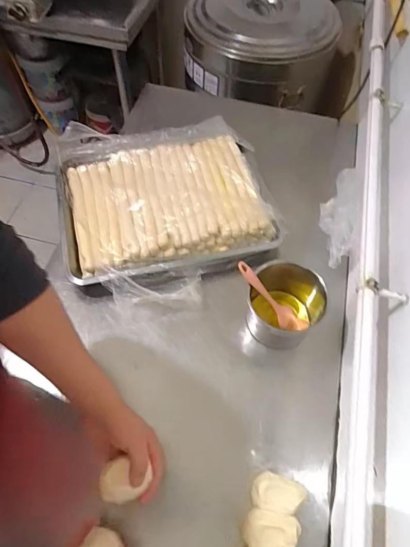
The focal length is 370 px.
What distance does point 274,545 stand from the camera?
512 mm

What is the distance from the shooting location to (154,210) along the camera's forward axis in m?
0.760

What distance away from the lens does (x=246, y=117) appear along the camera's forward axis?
1.127 meters

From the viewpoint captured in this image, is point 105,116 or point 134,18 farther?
point 105,116

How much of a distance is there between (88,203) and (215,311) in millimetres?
355

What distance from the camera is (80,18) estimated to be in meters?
1.066

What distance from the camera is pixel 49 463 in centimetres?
73.3

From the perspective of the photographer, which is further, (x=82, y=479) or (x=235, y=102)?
(x=235, y=102)

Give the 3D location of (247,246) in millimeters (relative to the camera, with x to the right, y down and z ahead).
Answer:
(85, -53, 745)

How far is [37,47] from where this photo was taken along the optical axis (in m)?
1.562

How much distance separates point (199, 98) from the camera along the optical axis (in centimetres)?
110.6

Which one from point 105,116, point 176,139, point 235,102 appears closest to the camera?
point 176,139

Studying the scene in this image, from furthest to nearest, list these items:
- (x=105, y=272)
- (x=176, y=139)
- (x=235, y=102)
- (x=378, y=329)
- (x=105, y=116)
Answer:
(x=105, y=116) > (x=235, y=102) > (x=176, y=139) > (x=105, y=272) > (x=378, y=329)

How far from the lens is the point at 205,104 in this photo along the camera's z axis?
3.660 ft

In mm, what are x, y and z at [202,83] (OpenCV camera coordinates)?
(-8, -658, 1299)

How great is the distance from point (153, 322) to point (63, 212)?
0.319 m

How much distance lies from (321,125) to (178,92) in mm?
442

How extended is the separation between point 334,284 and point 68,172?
0.619m

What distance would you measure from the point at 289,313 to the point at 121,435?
1.206ft

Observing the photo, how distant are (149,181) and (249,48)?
1.959 ft

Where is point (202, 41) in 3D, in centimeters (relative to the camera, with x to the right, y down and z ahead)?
(-0.9, -70.8, 114.5)

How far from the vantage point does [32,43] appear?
156.2cm

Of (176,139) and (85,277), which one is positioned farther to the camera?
(176,139)
